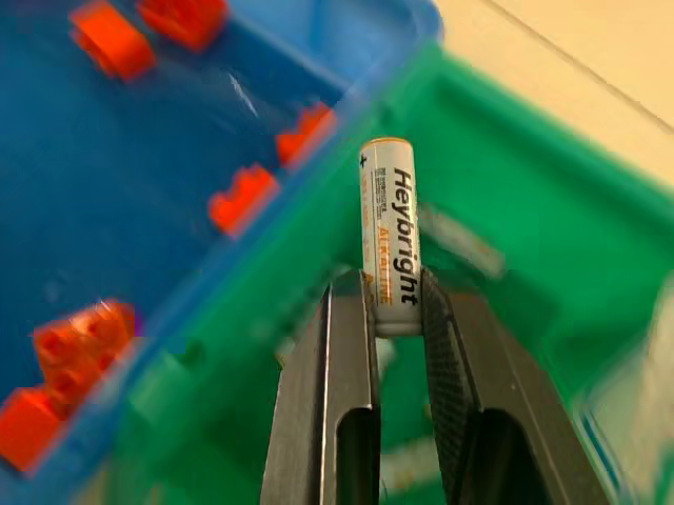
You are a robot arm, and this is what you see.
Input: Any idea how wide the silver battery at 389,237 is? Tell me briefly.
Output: Roughly 1.4 centimetres.
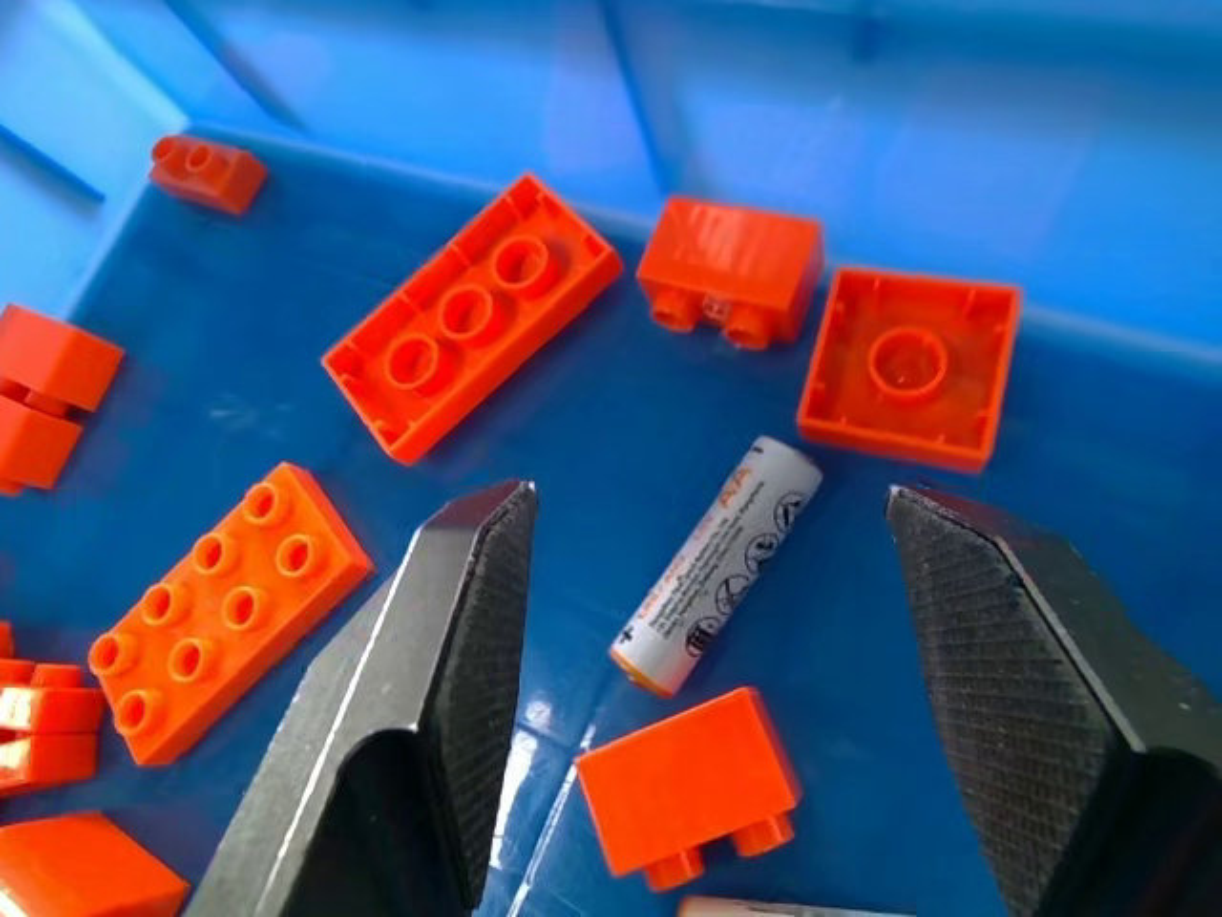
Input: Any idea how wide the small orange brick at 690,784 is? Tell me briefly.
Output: Roughly 1.9 centimetres.
